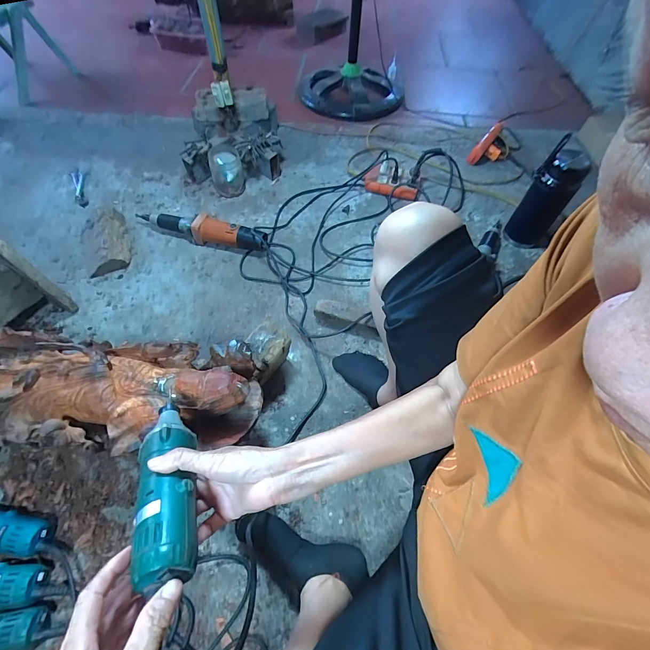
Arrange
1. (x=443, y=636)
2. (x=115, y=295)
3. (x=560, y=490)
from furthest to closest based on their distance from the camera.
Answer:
(x=115, y=295) > (x=443, y=636) > (x=560, y=490)

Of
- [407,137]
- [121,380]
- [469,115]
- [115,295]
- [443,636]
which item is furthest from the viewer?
[469,115]

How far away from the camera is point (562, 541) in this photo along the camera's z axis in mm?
205

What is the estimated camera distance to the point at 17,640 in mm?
455

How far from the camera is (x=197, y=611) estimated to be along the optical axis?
0.513 m

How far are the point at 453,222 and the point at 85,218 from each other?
1.064 m

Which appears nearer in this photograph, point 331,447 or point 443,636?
point 443,636

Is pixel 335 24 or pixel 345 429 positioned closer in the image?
pixel 345 429

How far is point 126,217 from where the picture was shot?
1.004m

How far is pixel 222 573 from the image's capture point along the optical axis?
54.2 cm

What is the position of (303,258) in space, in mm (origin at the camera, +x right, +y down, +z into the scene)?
(-60, -190, 936)

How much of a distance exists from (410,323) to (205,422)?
1.109 ft

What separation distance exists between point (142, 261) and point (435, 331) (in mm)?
840

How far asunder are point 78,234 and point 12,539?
0.786m

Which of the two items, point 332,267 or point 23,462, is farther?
point 332,267

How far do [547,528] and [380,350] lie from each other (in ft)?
1.858

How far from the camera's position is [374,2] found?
1.266m

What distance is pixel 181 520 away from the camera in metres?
0.299

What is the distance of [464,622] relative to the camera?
24.9cm

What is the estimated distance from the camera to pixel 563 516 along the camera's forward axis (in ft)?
0.696

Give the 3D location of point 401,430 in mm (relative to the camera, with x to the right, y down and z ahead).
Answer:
(85, 117, 366)

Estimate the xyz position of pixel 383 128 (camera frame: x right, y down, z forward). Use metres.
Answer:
(0.223, -0.740, 1.248)

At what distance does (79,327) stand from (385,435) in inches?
31.31
